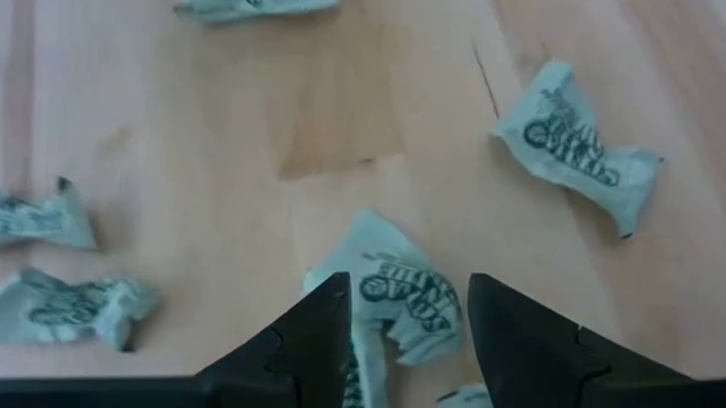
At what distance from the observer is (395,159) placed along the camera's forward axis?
0.459 feet

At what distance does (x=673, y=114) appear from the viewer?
0.135 m

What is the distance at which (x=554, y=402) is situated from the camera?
64 mm

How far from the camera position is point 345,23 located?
0.159 m

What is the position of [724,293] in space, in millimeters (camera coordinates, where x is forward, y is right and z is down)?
(116, 104, 26)

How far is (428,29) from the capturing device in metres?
0.155

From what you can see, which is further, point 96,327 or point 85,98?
point 85,98

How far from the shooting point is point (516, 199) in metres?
0.131

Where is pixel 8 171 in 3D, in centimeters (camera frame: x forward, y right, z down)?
(15.4, -12.9, -1.2)

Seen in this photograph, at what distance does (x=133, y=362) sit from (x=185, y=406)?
0.368 ft

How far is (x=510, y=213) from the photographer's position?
130 mm

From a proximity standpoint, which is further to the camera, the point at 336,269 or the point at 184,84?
the point at 184,84

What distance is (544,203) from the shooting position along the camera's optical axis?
130mm

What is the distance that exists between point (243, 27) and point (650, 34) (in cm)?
14.8

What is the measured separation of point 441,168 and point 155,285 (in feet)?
0.327

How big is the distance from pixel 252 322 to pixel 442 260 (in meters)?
0.061

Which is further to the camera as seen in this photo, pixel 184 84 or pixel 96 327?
pixel 184 84
